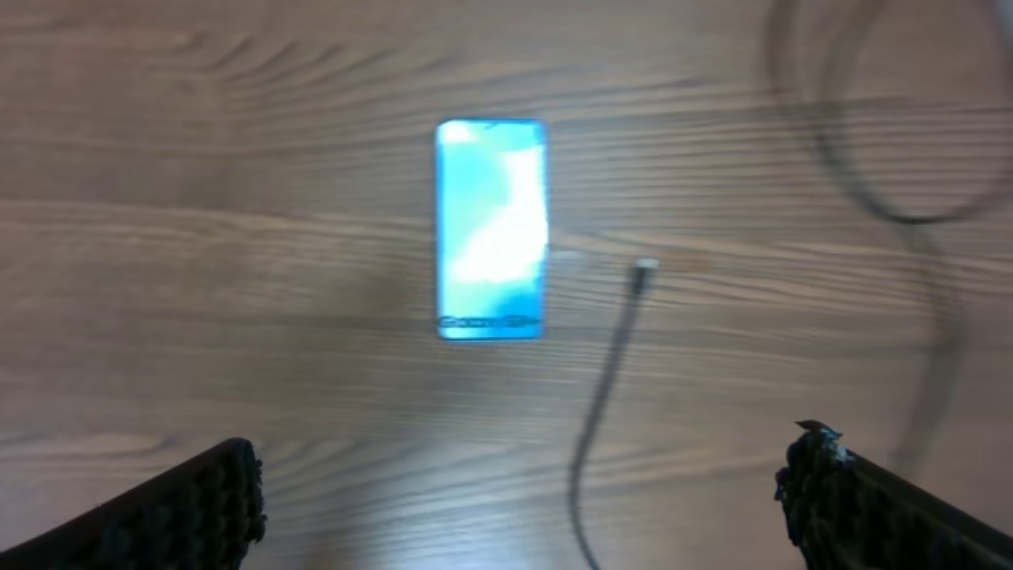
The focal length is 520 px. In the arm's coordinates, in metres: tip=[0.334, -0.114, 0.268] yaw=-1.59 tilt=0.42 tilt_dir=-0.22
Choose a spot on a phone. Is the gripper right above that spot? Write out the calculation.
Phone: pixel (491, 149)
Spot straight below the gripper: (471, 314)
Error right in the picture ≈ 0.013 m
Error up in the picture ≈ 0.119 m
Picture right, in the arm's axes = (cos(yaw), sin(yaw)) = (cos(-1.59), sin(-1.59)) = (-0.019, -1.000)
Picture up, in the arm's axes = (-sin(yaw), cos(yaw)) = (1.000, -0.019)
Move = error right × picture right + error up × picture up = 0.013 × (-0.019, -1.000) + 0.119 × (1.000, -0.019) = (0.119, -0.015) m
Goal = tip + move = (0.334, -0.114) + (0.119, -0.015) = (0.453, -0.129) m
Distance to move = √(0.119² + (-0.015)²) = 0.120 m
Lined up (within 0.02 m)? 0.120 ≥ 0.02, so no
